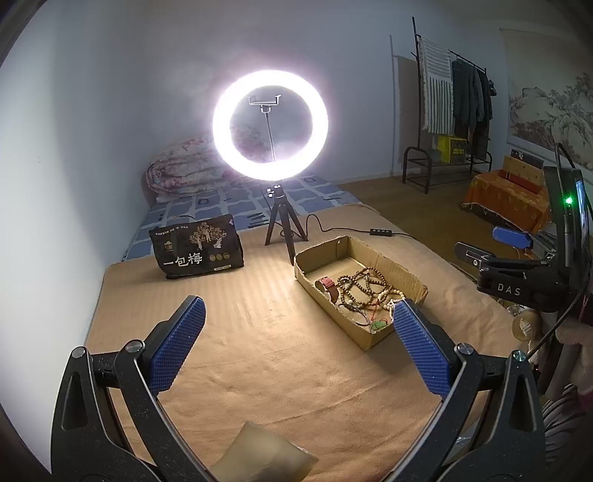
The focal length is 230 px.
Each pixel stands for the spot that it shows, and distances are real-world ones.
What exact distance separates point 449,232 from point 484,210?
48.9 cm

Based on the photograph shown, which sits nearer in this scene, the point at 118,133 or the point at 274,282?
the point at 274,282

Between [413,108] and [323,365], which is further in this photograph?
[413,108]

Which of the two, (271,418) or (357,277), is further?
(357,277)

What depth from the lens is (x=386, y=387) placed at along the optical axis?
0.284 m

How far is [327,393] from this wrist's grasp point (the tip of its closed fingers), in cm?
27.2

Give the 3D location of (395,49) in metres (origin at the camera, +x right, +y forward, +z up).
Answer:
(0.985, 1.569, 1.848)

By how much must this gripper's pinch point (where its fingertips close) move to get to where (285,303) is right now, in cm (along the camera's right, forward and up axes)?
(-2.6, 34.2, -11.3)

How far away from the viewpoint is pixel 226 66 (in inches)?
50.09

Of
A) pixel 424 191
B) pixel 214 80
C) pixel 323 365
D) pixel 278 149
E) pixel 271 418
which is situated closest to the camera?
pixel 271 418

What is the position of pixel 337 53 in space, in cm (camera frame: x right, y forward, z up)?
(33.8, 148.0, 153.5)

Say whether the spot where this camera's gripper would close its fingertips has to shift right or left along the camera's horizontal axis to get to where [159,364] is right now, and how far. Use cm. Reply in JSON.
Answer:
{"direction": "left", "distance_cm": 5.2}

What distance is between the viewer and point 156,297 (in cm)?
49.0

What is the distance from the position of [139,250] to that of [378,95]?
2212mm

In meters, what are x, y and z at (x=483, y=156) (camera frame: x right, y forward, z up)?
(2.098, 1.833, 0.876)

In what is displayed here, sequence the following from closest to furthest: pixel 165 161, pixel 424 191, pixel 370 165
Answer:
1. pixel 165 161
2. pixel 424 191
3. pixel 370 165

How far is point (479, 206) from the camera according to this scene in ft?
4.426

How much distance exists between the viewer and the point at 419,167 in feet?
7.364

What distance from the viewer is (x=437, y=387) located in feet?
0.199

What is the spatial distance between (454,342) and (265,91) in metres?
0.653

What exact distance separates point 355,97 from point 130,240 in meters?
1.990

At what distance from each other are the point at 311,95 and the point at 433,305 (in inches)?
21.02

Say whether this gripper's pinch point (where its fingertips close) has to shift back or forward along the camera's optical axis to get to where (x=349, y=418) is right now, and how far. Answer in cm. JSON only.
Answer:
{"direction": "forward", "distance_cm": 11.9}

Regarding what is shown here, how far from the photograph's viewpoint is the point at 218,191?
1.195m

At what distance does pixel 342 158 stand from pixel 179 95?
1.489m

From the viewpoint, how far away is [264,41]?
1.261m

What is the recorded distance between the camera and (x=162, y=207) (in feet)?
3.591
